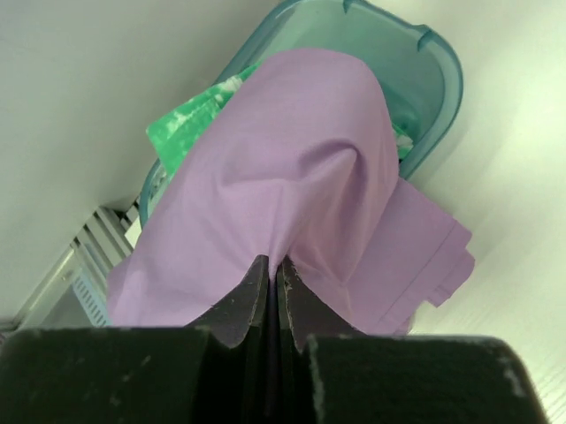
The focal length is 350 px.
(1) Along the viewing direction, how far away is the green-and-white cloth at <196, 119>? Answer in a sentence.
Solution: From the viewpoint of this photo, the green-and-white cloth at <196, 119> is 38 centimetres away.
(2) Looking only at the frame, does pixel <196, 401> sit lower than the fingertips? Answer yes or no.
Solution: Yes.
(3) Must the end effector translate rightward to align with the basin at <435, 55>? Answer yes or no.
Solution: yes
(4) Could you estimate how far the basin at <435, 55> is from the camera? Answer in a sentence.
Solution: The picture puts the basin at <435, 55> at a depth of 32 centimetres.
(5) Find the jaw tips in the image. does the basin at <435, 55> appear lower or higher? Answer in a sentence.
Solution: In the image, the basin at <435, 55> appears higher than the jaw tips.
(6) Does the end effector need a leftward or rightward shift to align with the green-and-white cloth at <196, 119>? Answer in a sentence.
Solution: Horizontally, the green-and-white cloth at <196, 119> is offset from the gripper to the left.
